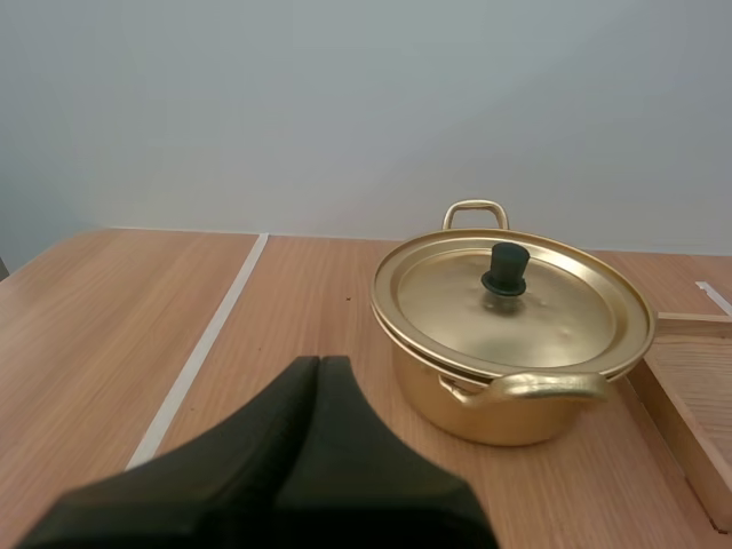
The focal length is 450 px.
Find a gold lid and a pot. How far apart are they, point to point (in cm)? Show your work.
Gold lid: pixel (580, 319), depth ≈ 26.1 cm
Pot: pixel (511, 326), depth ≈ 25.2 cm
Difference across the image ≈ 4.4 cm
Depth difference = 26.1 − 25.2 = 0.9 cm
Straight-line distance = √(difference across the image² + depth difference²) = √(4.4² + 0.9²) = 4.5 cm
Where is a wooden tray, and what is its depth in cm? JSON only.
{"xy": [682, 383], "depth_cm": 30.4}
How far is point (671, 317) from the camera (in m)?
0.344
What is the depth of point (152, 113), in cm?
43.5
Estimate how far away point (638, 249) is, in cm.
48.5
